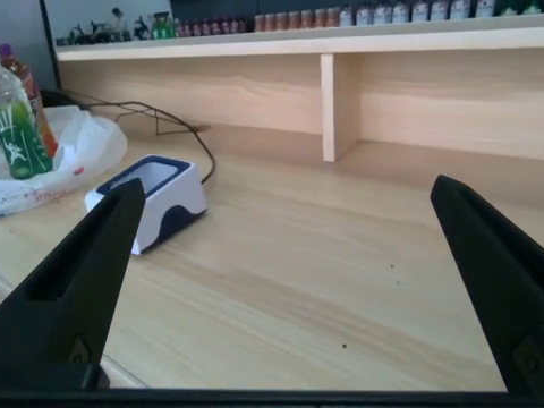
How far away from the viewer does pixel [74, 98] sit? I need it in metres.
1.054
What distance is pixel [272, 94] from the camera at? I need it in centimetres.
67.5
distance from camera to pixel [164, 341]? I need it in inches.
12.0
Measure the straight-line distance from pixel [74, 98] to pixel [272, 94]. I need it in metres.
0.689
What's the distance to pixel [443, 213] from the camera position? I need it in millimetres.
117
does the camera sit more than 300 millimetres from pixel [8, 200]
Yes
